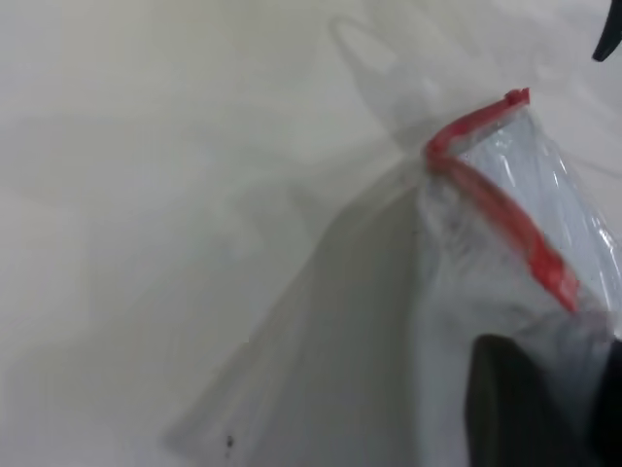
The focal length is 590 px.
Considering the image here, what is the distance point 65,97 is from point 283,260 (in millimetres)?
109

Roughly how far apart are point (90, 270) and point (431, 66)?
0.247 metres

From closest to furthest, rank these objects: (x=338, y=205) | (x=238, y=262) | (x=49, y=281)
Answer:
(x=49, y=281)
(x=238, y=262)
(x=338, y=205)

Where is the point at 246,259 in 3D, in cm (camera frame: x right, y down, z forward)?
(-2.9, 0.8, 24.3)

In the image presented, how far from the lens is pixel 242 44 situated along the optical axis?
302 millimetres

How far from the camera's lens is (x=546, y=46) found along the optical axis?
450 millimetres

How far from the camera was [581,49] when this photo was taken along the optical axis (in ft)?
1.558

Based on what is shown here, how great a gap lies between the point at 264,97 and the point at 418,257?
4.25 inches

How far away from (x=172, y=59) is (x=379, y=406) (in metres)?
0.179

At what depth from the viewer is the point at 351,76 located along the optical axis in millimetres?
329

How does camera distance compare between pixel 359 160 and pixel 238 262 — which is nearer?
pixel 238 262

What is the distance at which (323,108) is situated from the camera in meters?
0.307

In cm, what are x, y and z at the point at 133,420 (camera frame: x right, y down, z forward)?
(-5.8, 5.7, 19.0)

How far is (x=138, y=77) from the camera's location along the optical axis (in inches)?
10.30

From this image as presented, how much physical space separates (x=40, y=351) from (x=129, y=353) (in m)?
0.027

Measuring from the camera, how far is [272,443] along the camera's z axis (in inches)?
8.39

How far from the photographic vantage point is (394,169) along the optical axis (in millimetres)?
310

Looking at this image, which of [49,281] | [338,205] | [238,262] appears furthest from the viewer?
[338,205]

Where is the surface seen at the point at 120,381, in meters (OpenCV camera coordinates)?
(-0.064, 0.046, 0.194)

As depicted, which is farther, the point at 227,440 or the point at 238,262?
the point at 238,262

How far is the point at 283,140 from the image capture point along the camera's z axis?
0.932 ft

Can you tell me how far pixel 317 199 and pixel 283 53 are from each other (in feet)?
0.290

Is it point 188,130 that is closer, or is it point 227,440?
point 227,440
